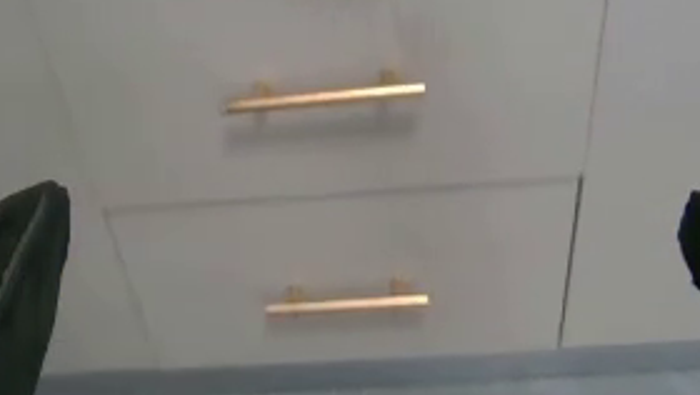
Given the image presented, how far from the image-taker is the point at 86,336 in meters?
0.831

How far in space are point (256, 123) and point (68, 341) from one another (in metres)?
0.349

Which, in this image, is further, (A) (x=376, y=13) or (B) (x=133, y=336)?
(B) (x=133, y=336)

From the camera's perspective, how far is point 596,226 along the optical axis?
754mm

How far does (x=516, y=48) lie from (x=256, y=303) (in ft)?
1.152

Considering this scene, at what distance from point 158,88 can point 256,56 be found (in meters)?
0.082

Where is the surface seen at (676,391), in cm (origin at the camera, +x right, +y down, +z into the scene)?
(35.3, 21.2, 89.9)

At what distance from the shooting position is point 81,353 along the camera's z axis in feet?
2.791

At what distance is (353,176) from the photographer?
27.60 inches

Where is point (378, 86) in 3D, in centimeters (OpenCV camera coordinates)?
(2.1, -8.5, 63.9)

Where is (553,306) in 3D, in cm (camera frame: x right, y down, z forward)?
(20.1, 10.9, 82.3)

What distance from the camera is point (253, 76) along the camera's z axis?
0.632 meters

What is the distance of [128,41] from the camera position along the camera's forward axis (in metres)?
0.609

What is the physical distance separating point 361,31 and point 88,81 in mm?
212

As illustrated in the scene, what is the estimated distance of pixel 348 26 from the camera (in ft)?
2.000

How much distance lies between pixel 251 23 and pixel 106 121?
0.148 meters

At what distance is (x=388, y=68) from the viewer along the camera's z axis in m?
0.635

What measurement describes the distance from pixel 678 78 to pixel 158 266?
47.6 cm

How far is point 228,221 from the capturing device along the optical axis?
2.385 ft
